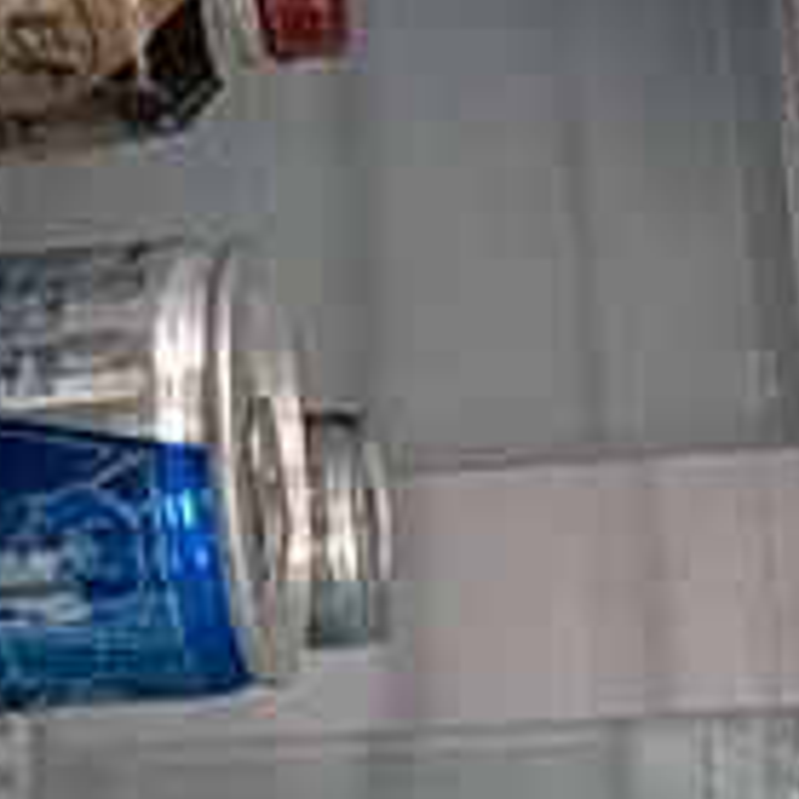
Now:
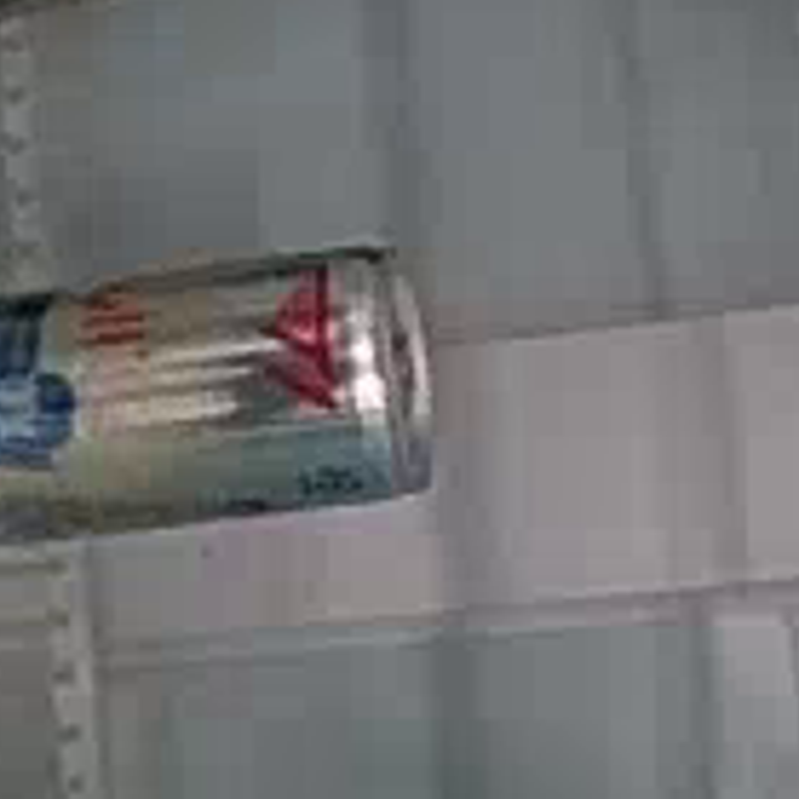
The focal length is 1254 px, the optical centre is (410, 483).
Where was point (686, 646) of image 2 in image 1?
[611, 769]
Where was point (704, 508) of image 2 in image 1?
[633, 641]
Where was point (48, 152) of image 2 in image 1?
hidden
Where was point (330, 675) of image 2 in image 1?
[268, 787]
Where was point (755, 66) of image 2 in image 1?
[691, 227]
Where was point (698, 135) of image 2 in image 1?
[637, 287]
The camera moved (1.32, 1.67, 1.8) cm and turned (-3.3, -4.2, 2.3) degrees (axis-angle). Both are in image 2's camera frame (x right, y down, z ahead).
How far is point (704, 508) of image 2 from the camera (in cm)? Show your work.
Match in image 1: (633, 641)
Lens distortion: small
Corrected for the turn = (633, 641) rotated by (3.3, 4.2, -2.3) degrees = (733, 559)
Parallax in y = 559 - 508 = 51 px
Pixels from centre = 559 - 483 = 76 px
Depth = (focal length × move down - pixels from centre × move ahead) / parallax = (1254 × 1.67 - 76 × 1.8) / 51 = (2094.18 - 136.8) / 51 = 1957.38 / 51 = 38.4 cm
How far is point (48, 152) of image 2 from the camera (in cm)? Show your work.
Match in image 1: hidden, so can't triangulate
Estimated depth ≈ 42.2 cm
